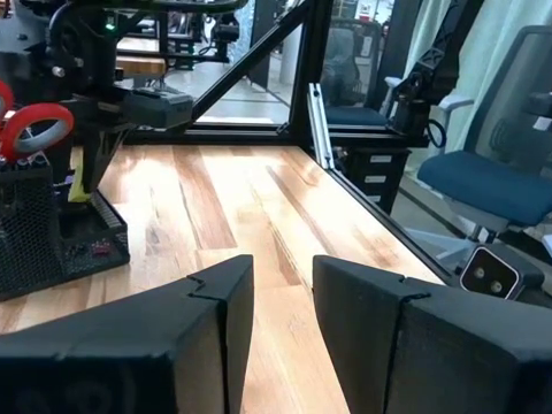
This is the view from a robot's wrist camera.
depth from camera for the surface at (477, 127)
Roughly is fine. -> Looks like 196 centimetres.
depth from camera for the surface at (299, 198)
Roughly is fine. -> Looks like 49 centimetres.
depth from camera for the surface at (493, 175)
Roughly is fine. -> Looks like 173 centimetres.
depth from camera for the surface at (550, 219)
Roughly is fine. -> Looks like 173 centimetres.
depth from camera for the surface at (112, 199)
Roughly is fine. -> Looks like 43 centimetres.
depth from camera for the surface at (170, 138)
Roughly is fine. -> Looks like 62 centimetres.
